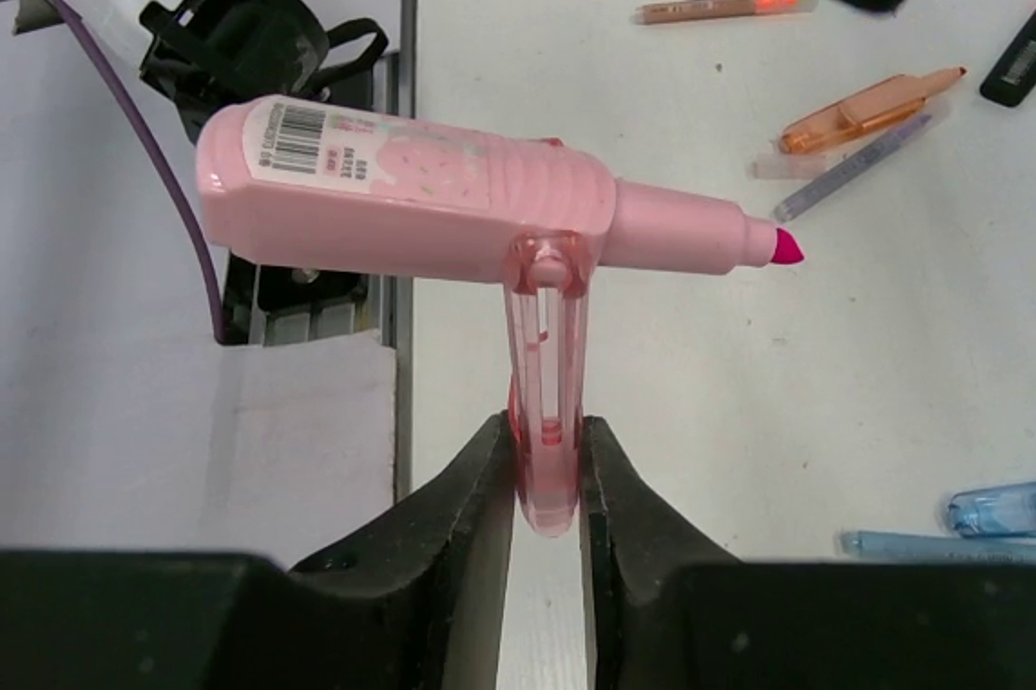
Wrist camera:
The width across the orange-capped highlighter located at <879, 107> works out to 27 millimetres.
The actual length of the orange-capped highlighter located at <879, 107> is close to 115 millimetres.
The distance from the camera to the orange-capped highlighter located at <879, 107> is 408 millimetres.
